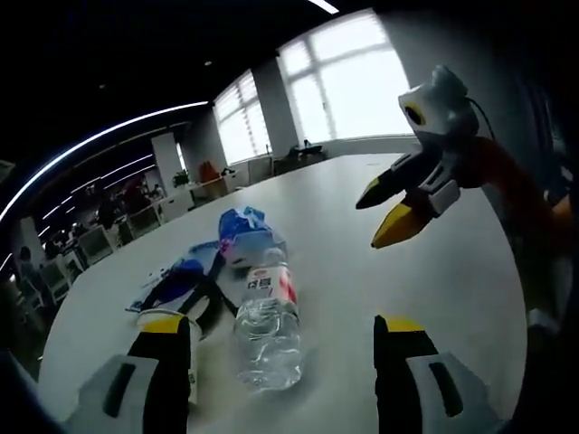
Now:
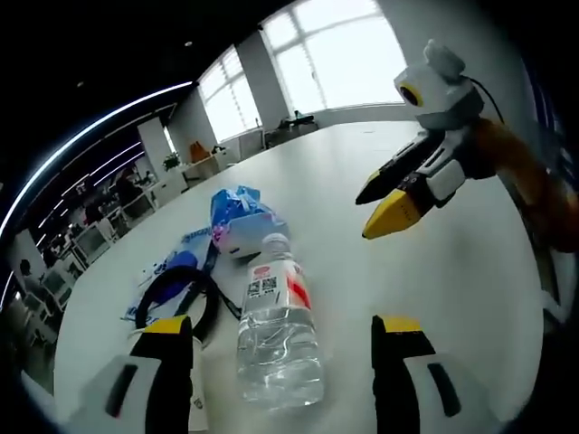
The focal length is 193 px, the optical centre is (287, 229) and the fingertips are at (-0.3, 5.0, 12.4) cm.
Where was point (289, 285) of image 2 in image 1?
[281, 284]
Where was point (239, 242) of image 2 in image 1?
[243, 254]
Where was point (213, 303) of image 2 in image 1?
[214, 302]
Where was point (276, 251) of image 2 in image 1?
[273, 261]
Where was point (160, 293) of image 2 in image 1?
[167, 292]
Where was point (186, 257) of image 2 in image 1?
[193, 264]
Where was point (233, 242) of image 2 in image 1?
[238, 254]
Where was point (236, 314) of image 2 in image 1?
[234, 311]
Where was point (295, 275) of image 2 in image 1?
[286, 278]
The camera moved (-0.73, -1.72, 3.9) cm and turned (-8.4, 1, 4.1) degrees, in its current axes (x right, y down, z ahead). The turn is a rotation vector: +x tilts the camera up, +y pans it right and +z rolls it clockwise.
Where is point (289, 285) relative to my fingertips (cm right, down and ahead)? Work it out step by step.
Same point in image 1: (281, 284)
Lens distortion: small
Corrected for the turn = (281, 284) rotated by (8.4, -1, -4.1) degrees = (281, 255)
Disparity in y = 255 - 285 = -30 px
Pixels from centre = 255 - 229 = 26 px
Depth = (focal length · move down - pixels from centre · move ahead) / disparity = (193 · (-1.72) - 26 · 3.9) / (-30) = (-331.96 - 101.4) / (-30) = -433.36 / (-30) = 14.4 cm
Right of the camera = (x - centre x) · depth / focal length = (289 - 287) · 14.4 / 193 = 0.1 cm
Down from the camera = (y - centre y) · depth / focal length = (285 - 229) · 14.4 / 193 = 4.2 cm
Offset = (right, down, depth) - fingertips = (0.1, 4.2, 14.4) - (-0.3, 5.0, 12.4) = (0.4, -0.8, 2.0) cm
Would closing now pinch that exact spot? no
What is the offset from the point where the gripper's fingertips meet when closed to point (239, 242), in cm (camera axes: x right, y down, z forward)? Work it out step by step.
Same point in image 1: (243, 254)
Lens distortion: small
Corrected for the turn = (243, 254) rotated by (8.4, -1, -4.1) degrees = (241, 229)
Disparity in y = 229 - 242 = -13 px
Pixels from centre = 229 - 229 = 0 px
Depth = (focal length · move down - pixels from centre · move ahead) / disparity = (193 · (-1.72) - 0 · 3.9) / (-13) = (-331.96 - 0) / (-13) = -331.96 / (-13) = 25.5 cm
Right of the camera ≈ -6.5 cm
Down from the camera ≈ 1.8 cm
Offset = (right, down, depth) - fingertips = (-6.5, 1.8, 25.5) - (-0.3, 5.0, 12.4) = (-6.2, -3.2, 13.1) cm
Would closing now pinch that exact spot? no
